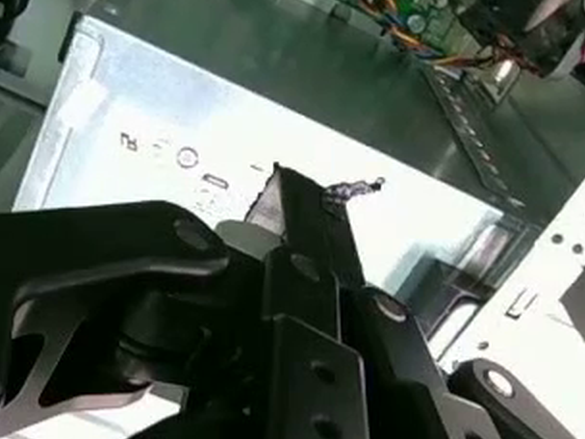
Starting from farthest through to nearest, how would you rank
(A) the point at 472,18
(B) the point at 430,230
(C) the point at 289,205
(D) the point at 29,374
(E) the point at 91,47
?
1. (A) the point at 472,18
2. (B) the point at 430,230
3. (E) the point at 91,47
4. (C) the point at 289,205
5. (D) the point at 29,374

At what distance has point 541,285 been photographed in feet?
0.731

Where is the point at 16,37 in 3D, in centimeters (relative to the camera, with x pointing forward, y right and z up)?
(34.9, -12.8, 8.4)

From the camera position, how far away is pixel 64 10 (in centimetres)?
34.4

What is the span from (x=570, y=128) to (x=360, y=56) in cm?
9.0

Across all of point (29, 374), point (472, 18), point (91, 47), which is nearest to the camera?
point (29, 374)

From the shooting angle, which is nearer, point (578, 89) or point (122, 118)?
point (122, 118)

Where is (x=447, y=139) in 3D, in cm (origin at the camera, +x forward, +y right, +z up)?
(26.7, 5.3, 2.7)

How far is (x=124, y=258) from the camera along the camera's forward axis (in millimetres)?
100

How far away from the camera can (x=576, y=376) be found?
460mm

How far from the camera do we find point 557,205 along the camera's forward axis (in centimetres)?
22.6

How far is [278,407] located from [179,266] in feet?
0.101

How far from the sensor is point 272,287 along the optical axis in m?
0.109

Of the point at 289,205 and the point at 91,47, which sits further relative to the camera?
the point at 91,47

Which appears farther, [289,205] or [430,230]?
[430,230]

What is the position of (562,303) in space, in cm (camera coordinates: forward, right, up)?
(42.0, 14.6, -4.6)

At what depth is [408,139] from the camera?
0.244 m

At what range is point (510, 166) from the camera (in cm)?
26.8

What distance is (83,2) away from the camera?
1.124ft

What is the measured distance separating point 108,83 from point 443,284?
11.2cm

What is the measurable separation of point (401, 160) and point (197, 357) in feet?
0.414

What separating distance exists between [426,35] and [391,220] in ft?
0.466

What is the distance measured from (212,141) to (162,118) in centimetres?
1.5
